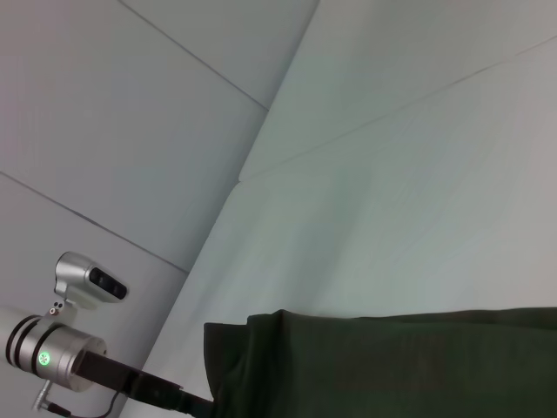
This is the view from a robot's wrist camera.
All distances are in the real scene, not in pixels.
Distance (the spot at column 306, row 21, the spot at column 113, row 73): 48.7 centimetres
the spot at column 408, row 368 camera range: 40.1 centimetres
spatial distance the spot at column 117, row 229 to the spot at column 308, row 370: 61.9 centimetres
camera range to the spot at column 117, row 229: 100.8 centimetres
true distance the spot at column 370, row 276 to the spot at column 408, row 368: 13.1 centimetres
the spot at column 113, row 73 depth value: 102.8 centimetres
depth reading for the spot at column 306, row 21: 126.3 centimetres
the spot at column 175, row 126 or the spot at column 370, row 276 farther away: the spot at column 175, row 126
